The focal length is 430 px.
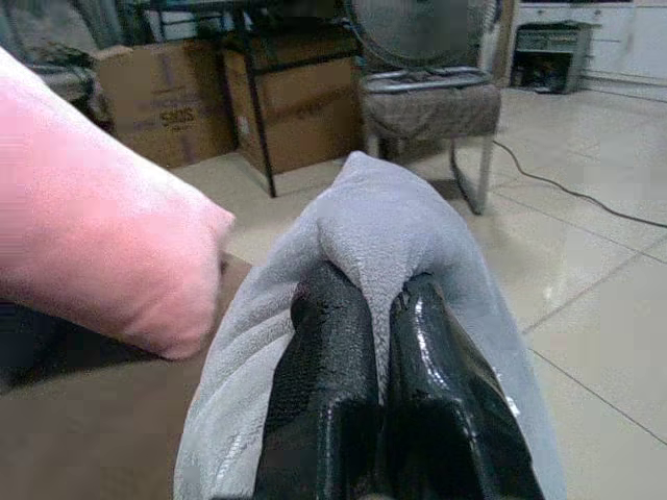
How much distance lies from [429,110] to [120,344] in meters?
1.05

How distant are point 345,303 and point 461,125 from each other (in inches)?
51.46

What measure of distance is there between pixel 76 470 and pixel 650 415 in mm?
958

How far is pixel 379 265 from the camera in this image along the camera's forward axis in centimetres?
7.4

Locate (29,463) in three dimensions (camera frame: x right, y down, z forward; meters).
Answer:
(-0.288, 0.201, 0.404)

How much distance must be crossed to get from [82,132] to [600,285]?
1.19 m

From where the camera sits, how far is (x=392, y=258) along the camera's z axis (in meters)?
0.08

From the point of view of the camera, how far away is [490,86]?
126.0cm

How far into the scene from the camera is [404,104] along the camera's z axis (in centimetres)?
125.0

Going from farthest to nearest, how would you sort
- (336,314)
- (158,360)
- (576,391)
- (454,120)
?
1. (454,120)
2. (576,391)
3. (158,360)
4. (336,314)

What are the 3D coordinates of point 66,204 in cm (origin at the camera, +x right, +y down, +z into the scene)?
(-26.7, -4.5, 42.2)

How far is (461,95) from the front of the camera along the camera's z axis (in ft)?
4.09

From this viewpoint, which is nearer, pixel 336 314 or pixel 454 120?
pixel 336 314

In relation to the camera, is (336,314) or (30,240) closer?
(336,314)

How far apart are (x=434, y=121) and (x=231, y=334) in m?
1.24

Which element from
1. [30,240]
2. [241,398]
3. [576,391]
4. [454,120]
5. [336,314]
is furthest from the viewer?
[454,120]

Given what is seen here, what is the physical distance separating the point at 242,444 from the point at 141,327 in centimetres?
40.9

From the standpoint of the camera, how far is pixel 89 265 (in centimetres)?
41.5

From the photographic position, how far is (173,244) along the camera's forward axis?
493 millimetres

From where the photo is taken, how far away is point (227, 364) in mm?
117

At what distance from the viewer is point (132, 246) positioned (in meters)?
0.45

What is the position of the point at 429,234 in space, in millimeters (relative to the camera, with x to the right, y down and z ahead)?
(19, -3, 87)

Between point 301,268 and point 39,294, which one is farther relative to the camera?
point 39,294
